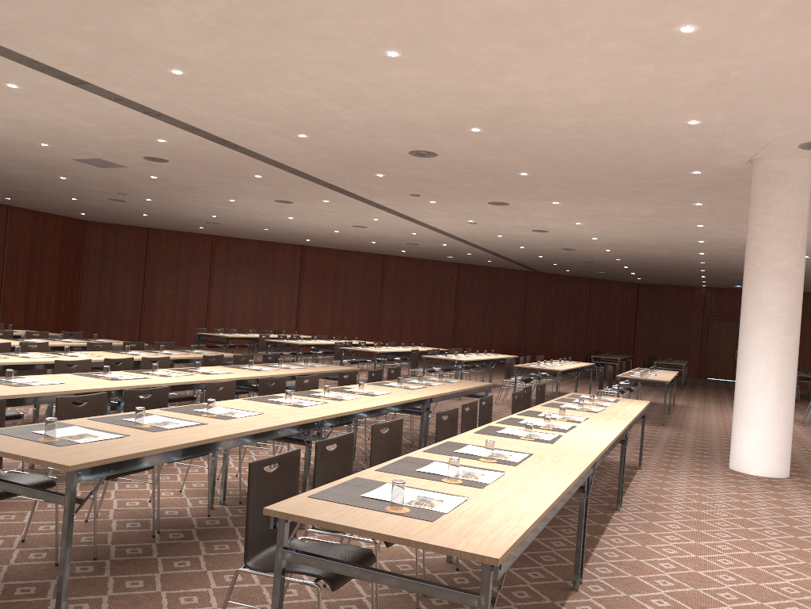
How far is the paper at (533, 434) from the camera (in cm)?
516.9
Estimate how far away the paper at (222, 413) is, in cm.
507.5
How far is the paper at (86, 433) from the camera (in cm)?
386.2
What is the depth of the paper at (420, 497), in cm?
307.9
